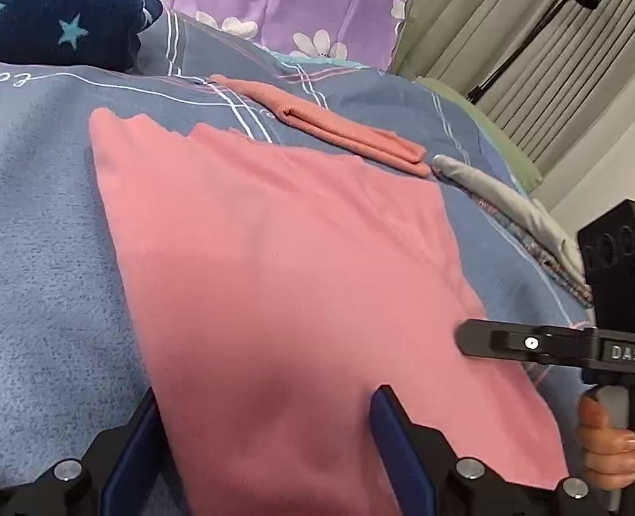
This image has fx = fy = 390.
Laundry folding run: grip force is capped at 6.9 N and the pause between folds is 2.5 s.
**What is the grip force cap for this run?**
The grip force is capped at 6.9 N.

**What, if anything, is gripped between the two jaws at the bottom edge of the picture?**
Nothing, the jaws are open

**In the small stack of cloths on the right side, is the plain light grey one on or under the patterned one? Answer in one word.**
On

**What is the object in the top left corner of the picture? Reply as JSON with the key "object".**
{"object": "dark navy fabric with a teal star"}

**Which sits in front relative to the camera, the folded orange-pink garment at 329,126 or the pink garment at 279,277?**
That would be the pink garment.

